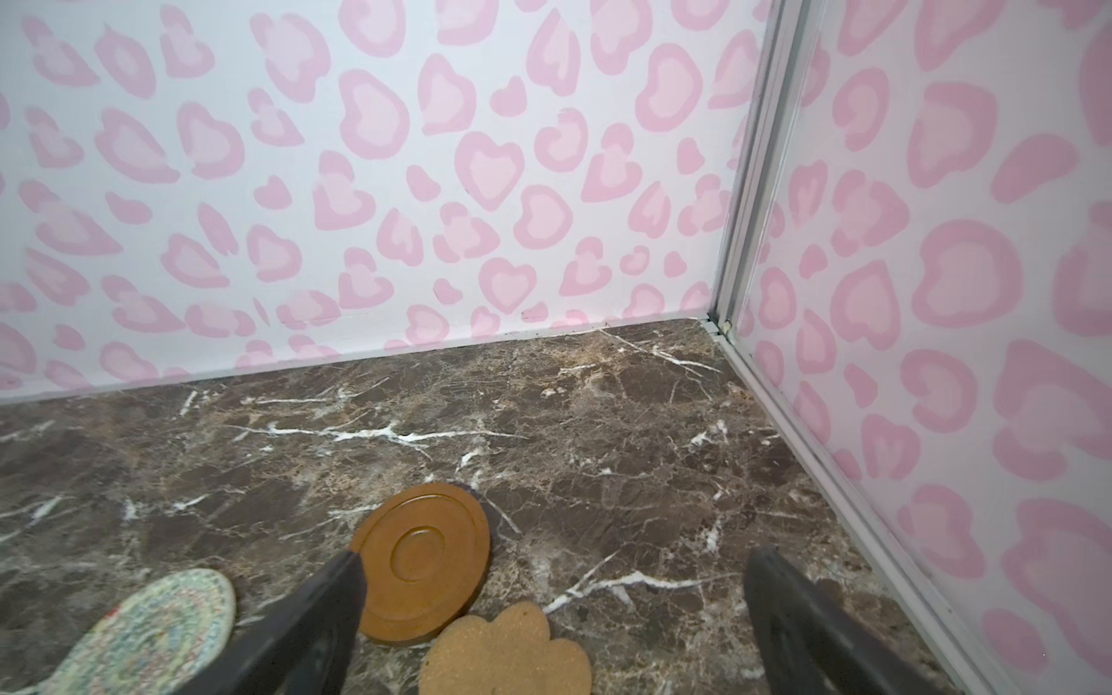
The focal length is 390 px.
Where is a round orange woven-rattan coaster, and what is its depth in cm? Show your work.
Location: (423, 541)
Endpoints: (413, 487), (431, 636)
Size in the image = sqrt((431 - 413)^2 + (636 - 487)^2) = 150 px
Actual size ≈ 10.8 cm
Distance = focal length * actual size / size in the image = 390 * 10.8 / 150 = 28.1 cm
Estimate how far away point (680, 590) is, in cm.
27.3
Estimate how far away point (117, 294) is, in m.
0.451
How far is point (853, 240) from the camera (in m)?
0.355
